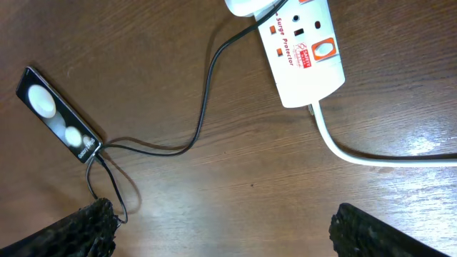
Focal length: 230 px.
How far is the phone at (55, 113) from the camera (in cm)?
36.5
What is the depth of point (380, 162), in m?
0.264
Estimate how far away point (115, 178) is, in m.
0.408
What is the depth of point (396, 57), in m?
0.225
